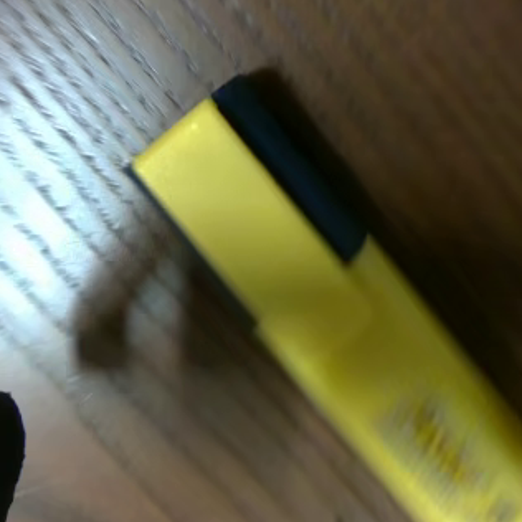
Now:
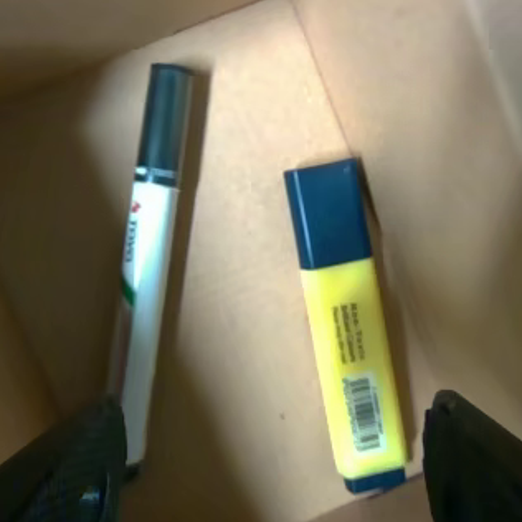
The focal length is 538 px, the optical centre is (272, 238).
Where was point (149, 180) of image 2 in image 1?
out of view
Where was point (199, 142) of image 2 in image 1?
out of view
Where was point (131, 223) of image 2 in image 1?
out of view
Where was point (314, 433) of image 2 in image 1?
out of view
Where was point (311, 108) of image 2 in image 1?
out of view
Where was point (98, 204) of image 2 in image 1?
out of view
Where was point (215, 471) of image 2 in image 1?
out of view
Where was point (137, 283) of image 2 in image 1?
out of view
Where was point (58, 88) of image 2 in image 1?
out of view
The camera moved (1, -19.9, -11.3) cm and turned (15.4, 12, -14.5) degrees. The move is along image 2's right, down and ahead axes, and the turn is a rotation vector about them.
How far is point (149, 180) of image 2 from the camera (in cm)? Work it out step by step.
Same point in image 1: out of view, so can't triangulate
Depth ≈ 16.8 cm
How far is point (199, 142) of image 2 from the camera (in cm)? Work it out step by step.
Same point in image 1: out of view, so can't triangulate
Depth ≈ 18.4 cm
